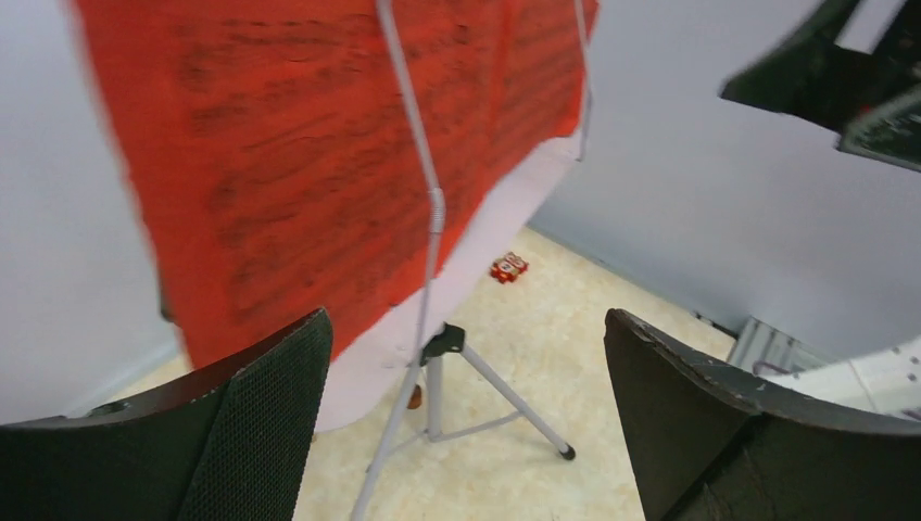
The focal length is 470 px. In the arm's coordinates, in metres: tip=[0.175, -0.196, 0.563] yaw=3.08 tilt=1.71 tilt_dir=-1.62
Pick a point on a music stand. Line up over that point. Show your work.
Music stand: pixel (449, 342)
Spot straight below the gripper: below the picture
Offset right in the picture ≈ -0.012 m
Offset up in the picture ≈ 0.211 m
Picture right, in the arm's axes = (cos(yaw), sin(yaw)) = (cos(3.08), sin(3.08)) = (-0.998, 0.062)
Picture up, in the arm's axes = (-sin(yaw), cos(yaw)) = (-0.062, -0.998)
Move = offset right × picture right + offset up × picture up = -0.012 × (-0.998, 0.062) + 0.211 × (-0.062, -0.998) = (-0.001, -0.211) m
New position = tip + move = (0.175, -0.196) + (-0.001, -0.211) = (0.174, -0.407) m
Distance to move = √((-0.001)² + (-0.211)²) = 0.211 m
Already lined up (within 0.02 m)? 0.211 ≥ 0.02, so no
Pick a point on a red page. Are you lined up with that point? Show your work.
Red page: pixel (248, 86)
Spot straight below the gripper: below the picture
Offset right in the picture ≈ -0.064 m
Offset up in the picture ≈ 0.030 m
Picture right, in the arm's axes = (cos(yaw), sin(yaw)) = (cos(3.08), sin(3.08)) = (-0.998, 0.062)
Picture up, in the arm's axes = (-sin(yaw), cos(yaw)) = (-0.062, -0.998)
Move = offset right × picture right + offset up × picture up = -0.064 × (-0.998, 0.062) + 0.030 × (-0.062, -0.998) = (0.062, -0.034) m
New position = tip + move = (0.175, -0.196) + (0.062, -0.034) = (0.237, -0.230) m
Distance to move = √(0.062² + (-0.034)²) = 0.071 m
Lined up (within 0.02 m)? 0.071 ≥ 0.02, so no
